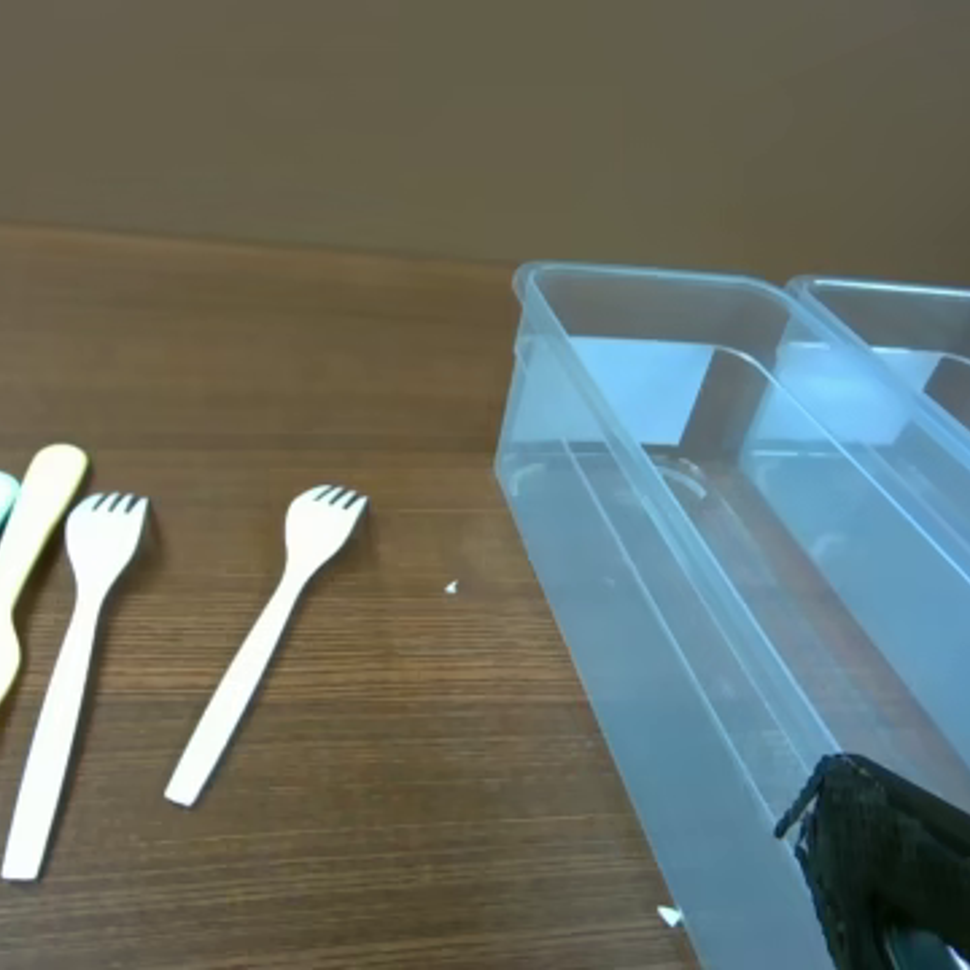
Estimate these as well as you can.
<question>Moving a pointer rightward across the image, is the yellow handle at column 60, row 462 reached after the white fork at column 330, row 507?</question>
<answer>no</answer>
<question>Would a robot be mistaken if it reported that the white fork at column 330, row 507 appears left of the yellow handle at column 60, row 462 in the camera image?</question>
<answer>yes</answer>
